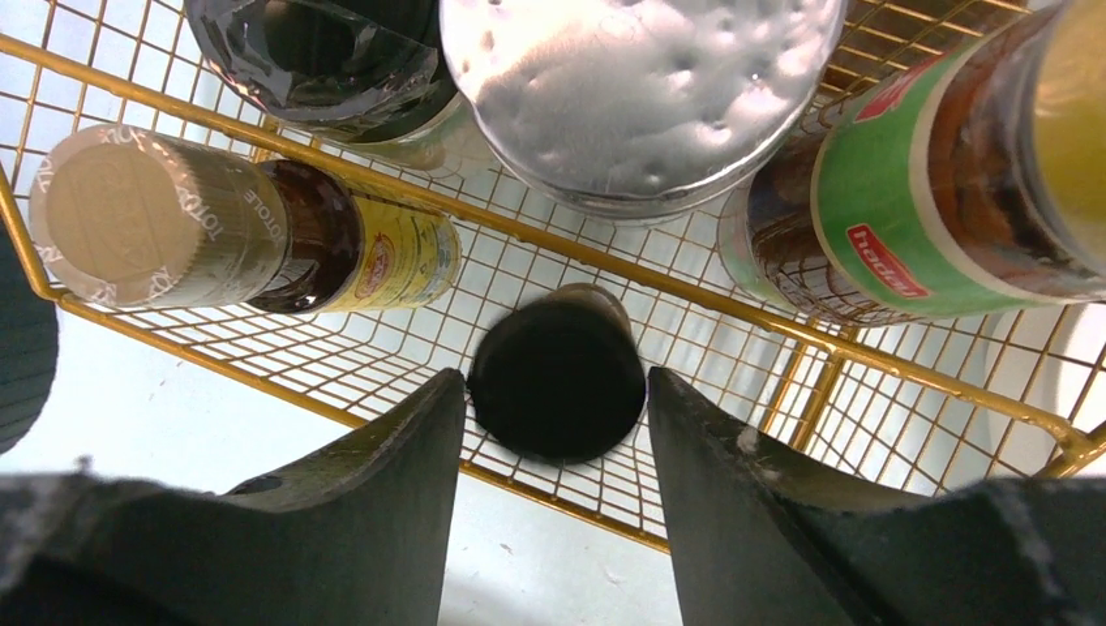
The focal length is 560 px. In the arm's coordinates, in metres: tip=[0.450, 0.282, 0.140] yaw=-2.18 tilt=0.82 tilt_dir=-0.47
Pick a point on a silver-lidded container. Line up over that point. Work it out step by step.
Silver-lidded container: pixel (639, 97)
Spot straight below the gripper: (555, 379)
Gap right in the image ≈ 0.021 m
Gap up in the image ≈ 0.052 m
Image right, in the arm's axes = (cos(yaw), sin(yaw)) = (cos(-2.18), sin(-2.18)) = (-0.572, -0.820)
Image up, in the arm's axes = (-sin(yaw), cos(yaw)) = (0.820, -0.572)
Move = gap right × image right + gap up × image up = 0.021 × (-0.572, -0.820) + 0.052 × (0.820, -0.572) = (0.031, -0.047) m
New position = tip + move = (0.450, 0.282) + (0.031, -0.047) = (0.481, 0.235) m
Length of the move = √(0.031² + (-0.047)²) = 0.056 m
Already lined up (within 0.02 m)? 0.056 ≥ 0.02, so no
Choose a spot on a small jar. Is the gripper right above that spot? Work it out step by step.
Small jar: pixel (335, 64)
Spot straight below the gripper: (555, 379)
Gap right in the image ≈ -0.043 m
Gap up in the image ≈ 0.072 m
Image right, in the arm's axes = (cos(yaw), sin(yaw)) = (cos(-2.18), sin(-2.18)) = (-0.572, -0.820)
Image up, in the arm's axes = (-sin(yaw), cos(yaw)) = (0.820, -0.572)
Move = gap right × image right + gap up × image up = -0.043 × (-0.572, -0.820) + 0.072 × (0.820, -0.572) = (0.084, -0.006) m
New position = tip + move = (0.450, 0.282) + (0.084, -0.006) = (0.534, 0.276) m
Length of the move = √(0.084² + (-0.006)²) = 0.084 m
Lined up (within 0.02 m)? 0.084 ≥ 0.02, so no
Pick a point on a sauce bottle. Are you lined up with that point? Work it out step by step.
Sauce bottle: pixel (920, 214)
Spot straight below the gripper: (555, 379)
Gap right in the image ≈ 0.057 m
Gap up in the image ≈ 0.036 m
Image right, in the arm's axes = (cos(yaw), sin(yaw)) = (cos(-2.18), sin(-2.18)) = (-0.572, -0.820)
Image up, in the arm's axes = (-sin(yaw), cos(yaw)) = (0.820, -0.572)
Move = gap right × image right + gap up × image up = 0.057 × (-0.572, -0.820) + 0.036 × (0.820, -0.572) = (-0.003, -0.067) m
New position = tip + move = (0.450, 0.282) + (-0.003, -0.067) = (0.447, 0.215) m
Length of the move = √((-0.003)² + (-0.067)²) = 0.067 m
Lined up (within 0.02 m)? 0.067 ≥ 0.02, so no
